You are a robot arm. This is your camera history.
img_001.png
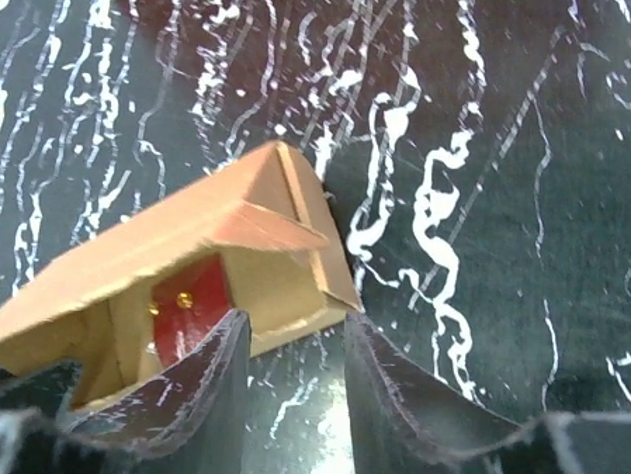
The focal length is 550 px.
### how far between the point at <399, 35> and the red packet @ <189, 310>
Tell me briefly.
Estimated: 21.6 cm.

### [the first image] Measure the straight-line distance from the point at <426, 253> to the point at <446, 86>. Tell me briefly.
About 10.3 cm apart.

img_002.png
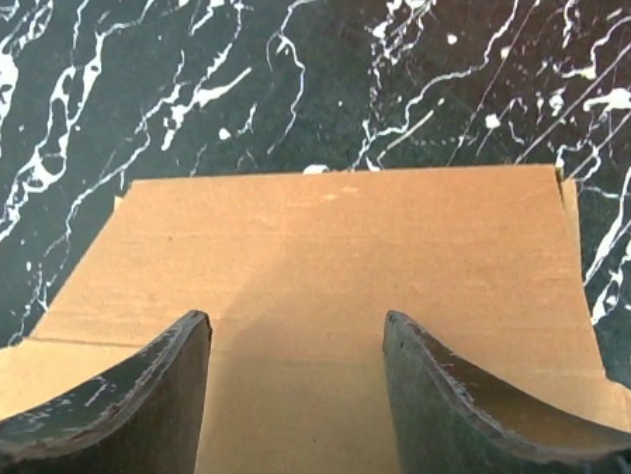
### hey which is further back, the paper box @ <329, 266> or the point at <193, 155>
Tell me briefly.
The point at <193, 155> is further.

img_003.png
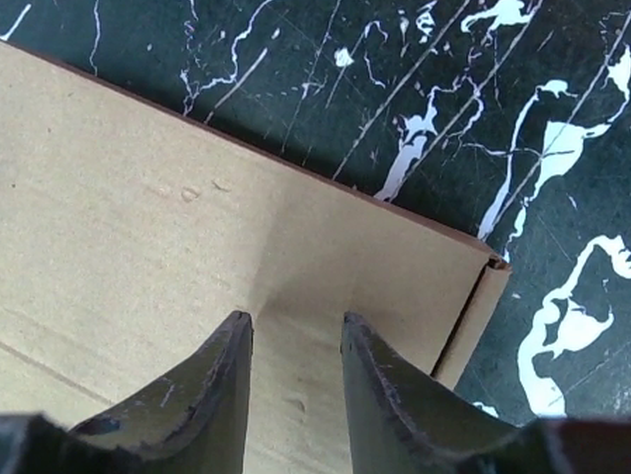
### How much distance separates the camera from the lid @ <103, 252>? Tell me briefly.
I'd estimate 16.7 cm.

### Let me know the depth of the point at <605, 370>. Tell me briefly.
Around 18.7 cm.

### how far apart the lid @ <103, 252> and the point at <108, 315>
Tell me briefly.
I'd say 2.0 cm.

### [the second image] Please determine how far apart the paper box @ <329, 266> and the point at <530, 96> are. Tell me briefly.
They're about 15.2 cm apart.

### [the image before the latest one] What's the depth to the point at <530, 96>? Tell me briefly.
It's about 26.4 cm away.

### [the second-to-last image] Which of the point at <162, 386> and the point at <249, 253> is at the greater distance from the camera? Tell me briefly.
The more distant is the point at <249, 253>.

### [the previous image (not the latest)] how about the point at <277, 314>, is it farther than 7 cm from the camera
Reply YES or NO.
YES

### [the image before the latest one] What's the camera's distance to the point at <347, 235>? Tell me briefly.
Around 18.5 cm.

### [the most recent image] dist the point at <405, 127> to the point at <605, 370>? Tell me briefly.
Somewhere around 10.8 cm.

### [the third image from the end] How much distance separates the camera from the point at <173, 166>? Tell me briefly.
Roughly 40.1 cm.

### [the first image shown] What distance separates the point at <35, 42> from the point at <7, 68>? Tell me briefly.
Around 3.9 cm.

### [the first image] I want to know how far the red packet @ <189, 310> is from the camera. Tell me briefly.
32.2 cm from the camera.

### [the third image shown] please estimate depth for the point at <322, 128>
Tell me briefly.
Roughly 20.0 cm from the viewpoint.

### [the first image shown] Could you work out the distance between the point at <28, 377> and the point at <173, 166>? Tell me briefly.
I get 18.0 cm.

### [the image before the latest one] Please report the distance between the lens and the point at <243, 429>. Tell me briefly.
The depth is 14.6 cm.

